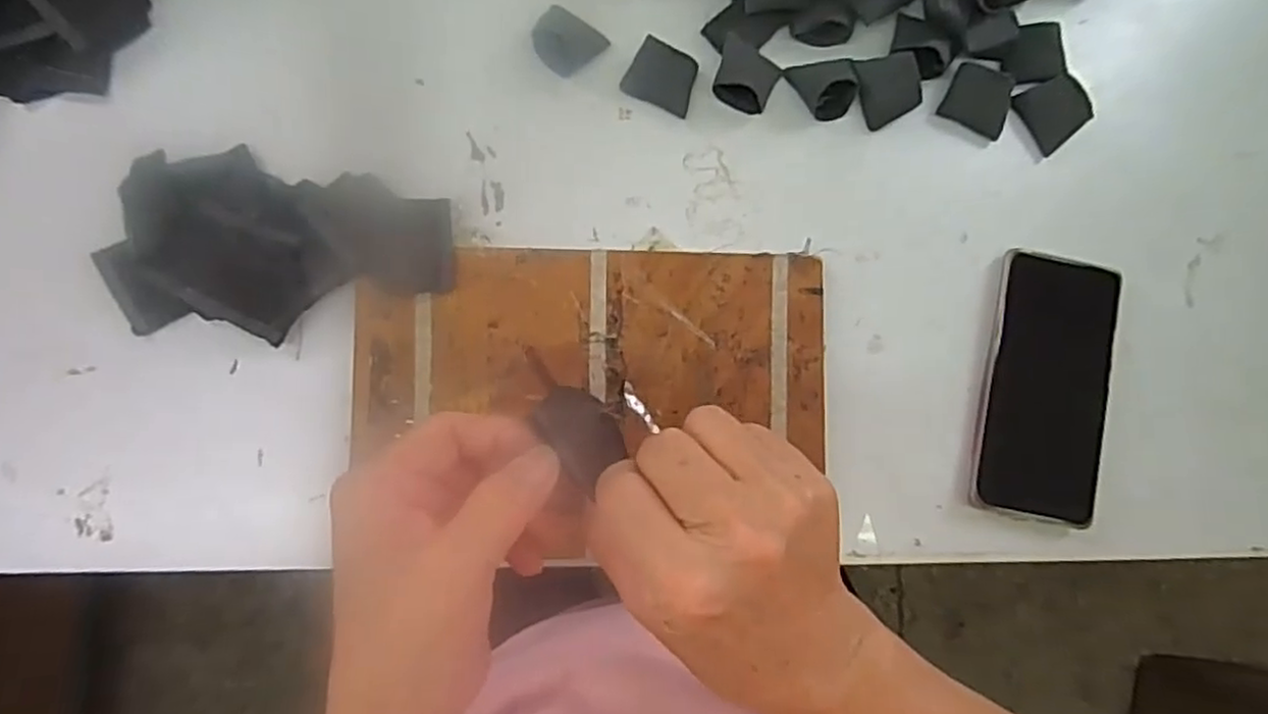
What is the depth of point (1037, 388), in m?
0.438
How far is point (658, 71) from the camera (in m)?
0.433
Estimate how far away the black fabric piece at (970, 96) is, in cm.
45.6
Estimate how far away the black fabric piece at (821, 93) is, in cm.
44.2
